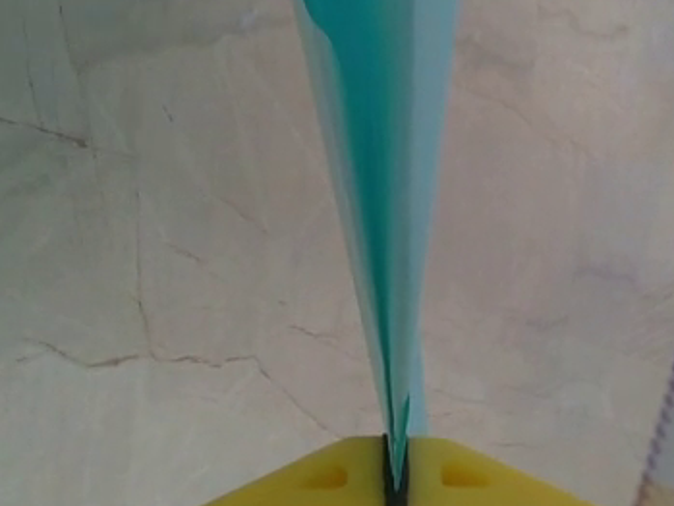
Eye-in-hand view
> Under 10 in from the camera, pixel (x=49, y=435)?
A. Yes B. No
A.
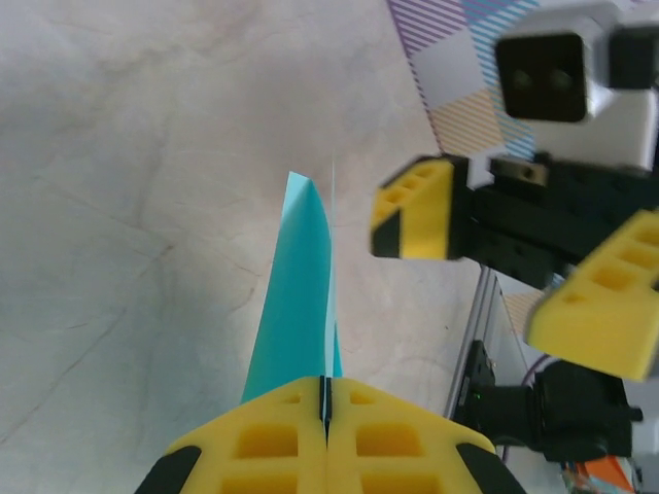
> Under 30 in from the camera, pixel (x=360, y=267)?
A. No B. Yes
B.
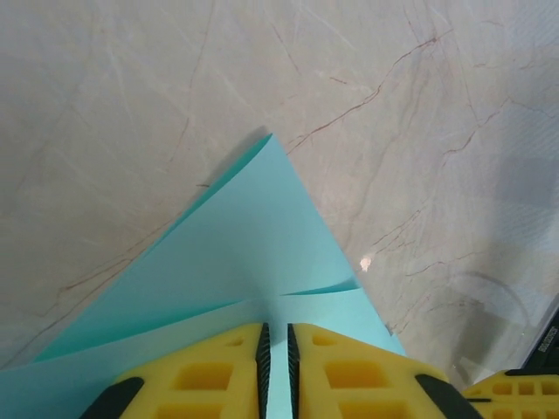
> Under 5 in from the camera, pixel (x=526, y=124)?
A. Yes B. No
B.
